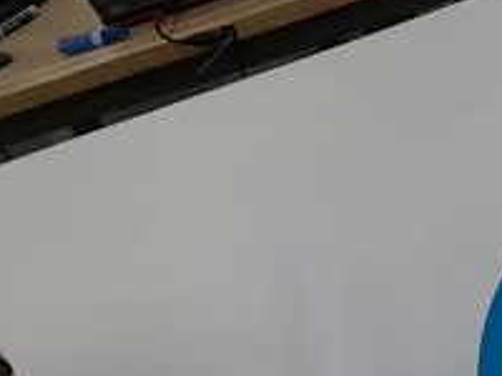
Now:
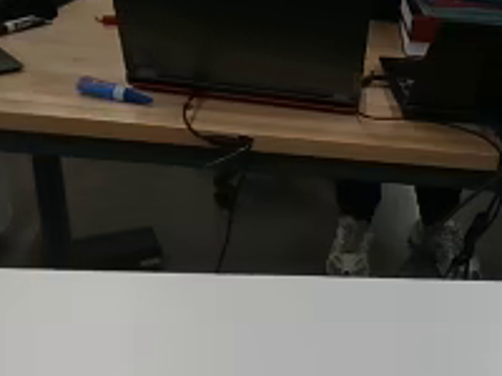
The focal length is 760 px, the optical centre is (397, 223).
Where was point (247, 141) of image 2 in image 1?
[229, 30]
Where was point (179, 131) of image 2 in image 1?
[161, 48]
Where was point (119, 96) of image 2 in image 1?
[98, 41]
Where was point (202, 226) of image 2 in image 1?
hidden
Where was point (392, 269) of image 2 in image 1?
hidden
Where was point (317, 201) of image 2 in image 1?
hidden
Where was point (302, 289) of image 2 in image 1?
[240, 89]
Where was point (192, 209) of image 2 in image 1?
hidden
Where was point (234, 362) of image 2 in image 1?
[166, 175]
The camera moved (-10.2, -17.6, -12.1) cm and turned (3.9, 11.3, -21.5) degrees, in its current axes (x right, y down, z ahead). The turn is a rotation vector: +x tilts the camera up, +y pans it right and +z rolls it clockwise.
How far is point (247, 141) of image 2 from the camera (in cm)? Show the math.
Same point in image 1: (229, 30)
Lens distortion: small
Without the rotation = (229, 30) rotated by (-3.9, -11.3, 21.5) degrees = (149, -4)
Shift in y = -4 - 141 = -145 px
Pixels from centre = -4 - 223 = -227 px
Depth = (focal length · move down - pixels from centre · move ahead) / shift = (760 · (-17.6) - (-227) · (-12.1)) / (-145) = (-13376 - 2746.7) / (-145) = -16122.7 / (-145) = 111.2 cm
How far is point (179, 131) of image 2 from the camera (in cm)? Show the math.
Same point in image 1: (161, 48)
Lens distortion: small
Without the rotation = (161, 48) rotated by (-3.9, -11.3, 21.5) degrees = (72, -17)
Shift in y = -17 - 131 = -148 px
Pixels from centre = -17 - 223 = -240 px
Depth = (focal length · move down - pixels from centre · move ahead) / shift = (760 · (-17.6) - (-240) · (-12.1)) / (-148) = (-13376 - 2904) / (-148) = -16280 / (-148) = 110.0 cm
